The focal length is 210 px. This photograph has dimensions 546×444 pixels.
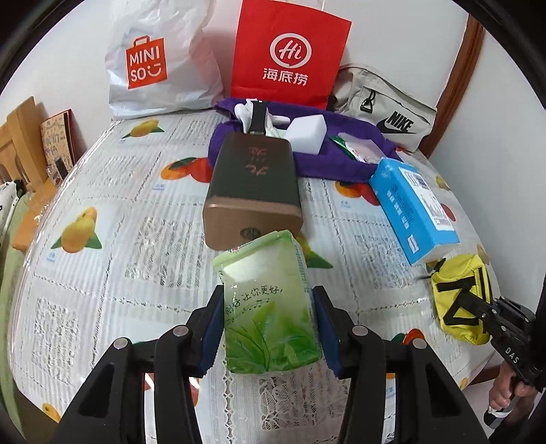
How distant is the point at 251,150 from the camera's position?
7.76 inches

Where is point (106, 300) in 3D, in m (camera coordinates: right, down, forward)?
(-0.148, 0.057, 0.142)

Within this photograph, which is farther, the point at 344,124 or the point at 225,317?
the point at 344,124

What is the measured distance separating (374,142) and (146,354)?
1.660ft

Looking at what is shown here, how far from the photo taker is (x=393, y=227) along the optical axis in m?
0.263

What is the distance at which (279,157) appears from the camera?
7.79 inches

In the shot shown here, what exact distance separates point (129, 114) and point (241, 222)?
15.72 inches

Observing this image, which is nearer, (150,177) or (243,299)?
(243,299)

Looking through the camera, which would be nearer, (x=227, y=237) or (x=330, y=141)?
(x=227, y=237)

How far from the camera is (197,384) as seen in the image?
4.85 inches

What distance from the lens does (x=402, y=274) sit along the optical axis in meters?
0.221

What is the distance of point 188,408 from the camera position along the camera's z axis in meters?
0.043

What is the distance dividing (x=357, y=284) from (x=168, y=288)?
0.184 meters

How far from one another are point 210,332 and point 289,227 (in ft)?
0.359

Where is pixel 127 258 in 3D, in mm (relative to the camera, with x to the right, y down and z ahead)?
(-138, 21, 169)

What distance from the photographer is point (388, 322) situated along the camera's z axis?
18.2 cm

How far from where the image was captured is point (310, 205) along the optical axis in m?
0.258

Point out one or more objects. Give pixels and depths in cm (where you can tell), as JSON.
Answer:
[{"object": "beige canvas Nike bag", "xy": [386, 109], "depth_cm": 39.0}, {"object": "stiff red paper bag", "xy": [290, 55]}, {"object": "wooden chair", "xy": [20, 143]}, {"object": "white foam block", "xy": [307, 133], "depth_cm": 25.9}, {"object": "crinkled white plastic Miniso bag", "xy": [154, 61]}, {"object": "rumpled purple towel", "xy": [341, 157]}]
